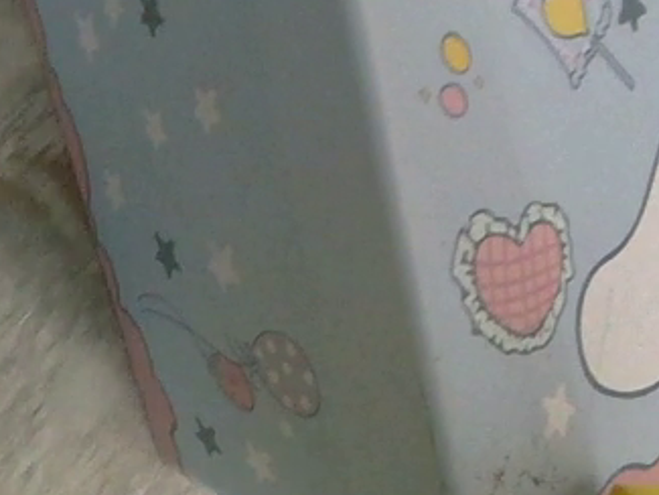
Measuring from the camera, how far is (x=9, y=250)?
0.396 ft

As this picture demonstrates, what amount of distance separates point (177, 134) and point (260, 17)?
2.5cm

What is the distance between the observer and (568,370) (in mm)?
87

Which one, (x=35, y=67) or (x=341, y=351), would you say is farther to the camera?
(x=35, y=67)

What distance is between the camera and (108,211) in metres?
0.12

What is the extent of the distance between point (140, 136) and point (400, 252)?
47mm

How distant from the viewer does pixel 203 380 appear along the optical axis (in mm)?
113

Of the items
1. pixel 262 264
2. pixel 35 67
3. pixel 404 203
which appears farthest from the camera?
pixel 35 67

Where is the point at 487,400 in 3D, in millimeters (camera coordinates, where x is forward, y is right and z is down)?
(79, 15, 15)

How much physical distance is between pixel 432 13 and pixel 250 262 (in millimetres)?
36

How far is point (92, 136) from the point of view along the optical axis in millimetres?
115

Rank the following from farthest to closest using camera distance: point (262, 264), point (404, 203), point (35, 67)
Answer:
point (35, 67) > point (262, 264) > point (404, 203)

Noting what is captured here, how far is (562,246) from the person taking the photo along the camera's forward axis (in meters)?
0.09

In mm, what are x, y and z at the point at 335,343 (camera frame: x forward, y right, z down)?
(83, 1, 10)

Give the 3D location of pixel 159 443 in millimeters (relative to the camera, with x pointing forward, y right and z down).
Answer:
(137, -30, 34)

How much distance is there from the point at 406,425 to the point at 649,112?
0.152 ft

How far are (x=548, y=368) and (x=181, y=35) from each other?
0.175 ft

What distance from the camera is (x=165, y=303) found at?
4.51 inches

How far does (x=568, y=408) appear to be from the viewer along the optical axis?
0.09 meters

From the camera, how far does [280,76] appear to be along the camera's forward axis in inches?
2.97

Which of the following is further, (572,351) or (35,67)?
(35,67)

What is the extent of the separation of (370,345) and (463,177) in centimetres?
1.9

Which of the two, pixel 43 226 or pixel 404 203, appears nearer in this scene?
pixel 404 203
